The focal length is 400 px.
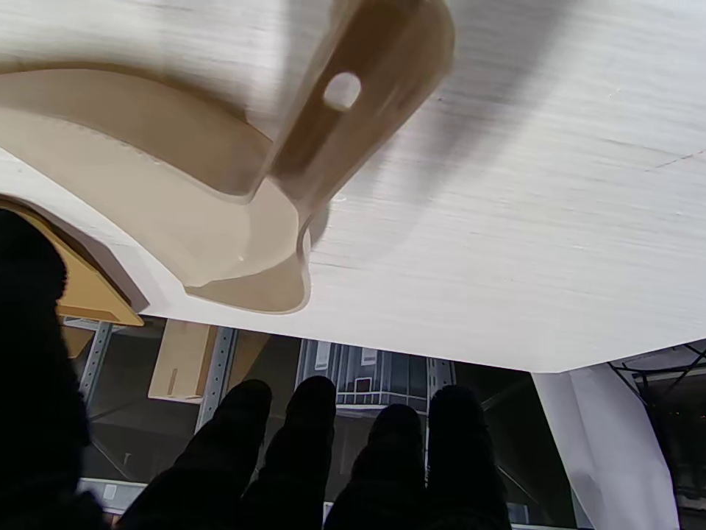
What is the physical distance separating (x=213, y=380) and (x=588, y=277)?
21.33 inches

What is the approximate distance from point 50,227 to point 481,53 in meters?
0.337

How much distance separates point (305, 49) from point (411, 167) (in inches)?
3.33

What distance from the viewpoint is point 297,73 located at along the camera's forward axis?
0.169 metres

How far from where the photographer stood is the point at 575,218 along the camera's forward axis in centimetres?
25.2

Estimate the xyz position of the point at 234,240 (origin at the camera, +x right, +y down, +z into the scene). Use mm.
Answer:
(-89, -18, 292)

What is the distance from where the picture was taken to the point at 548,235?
0.891 feet

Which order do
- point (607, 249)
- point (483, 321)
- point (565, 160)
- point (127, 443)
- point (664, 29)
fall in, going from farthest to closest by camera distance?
point (127, 443)
point (483, 321)
point (607, 249)
point (565, 160)
point (664, 29)

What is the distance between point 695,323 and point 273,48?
0.428 m

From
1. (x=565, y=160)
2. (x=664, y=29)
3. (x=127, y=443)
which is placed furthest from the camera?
(x=127, y=443)

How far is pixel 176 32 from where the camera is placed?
154 millimetres

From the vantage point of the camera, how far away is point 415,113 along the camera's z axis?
7.32 inches

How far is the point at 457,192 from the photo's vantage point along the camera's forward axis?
23.7cm

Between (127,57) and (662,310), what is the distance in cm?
42.9

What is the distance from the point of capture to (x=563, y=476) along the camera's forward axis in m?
0.617

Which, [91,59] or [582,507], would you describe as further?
[582,507]

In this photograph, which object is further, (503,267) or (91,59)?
(503,267)

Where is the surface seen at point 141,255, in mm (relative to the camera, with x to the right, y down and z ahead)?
(-198, -9, 357)

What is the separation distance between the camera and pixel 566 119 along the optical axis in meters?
0.184

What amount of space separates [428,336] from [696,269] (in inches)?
10.54

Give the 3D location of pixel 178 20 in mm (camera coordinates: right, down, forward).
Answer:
(-67, -94, 150)

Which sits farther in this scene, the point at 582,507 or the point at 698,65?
the point at 582,507

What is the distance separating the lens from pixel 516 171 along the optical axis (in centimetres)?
21.8
